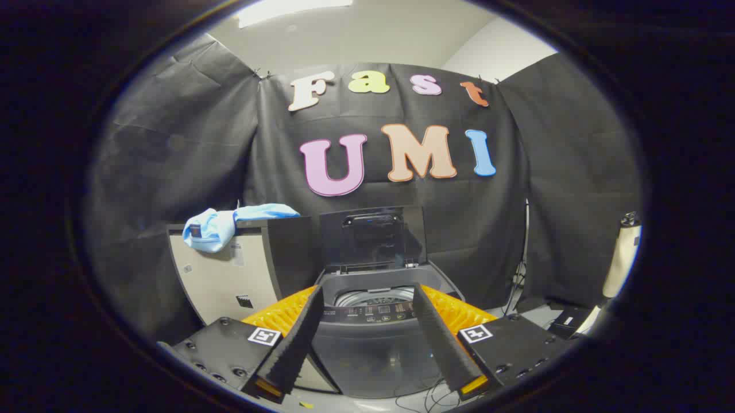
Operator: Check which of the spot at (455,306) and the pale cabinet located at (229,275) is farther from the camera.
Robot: The pale cabinet located at (229,275).
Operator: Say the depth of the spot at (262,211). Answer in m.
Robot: About 0.399m.
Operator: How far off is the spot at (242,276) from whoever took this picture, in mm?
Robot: About 307mm.
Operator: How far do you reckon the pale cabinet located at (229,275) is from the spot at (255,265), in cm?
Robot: About 9.0cm.
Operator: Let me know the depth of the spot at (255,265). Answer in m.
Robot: About 0.309m.
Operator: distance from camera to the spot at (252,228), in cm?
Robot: About 30.4cm.
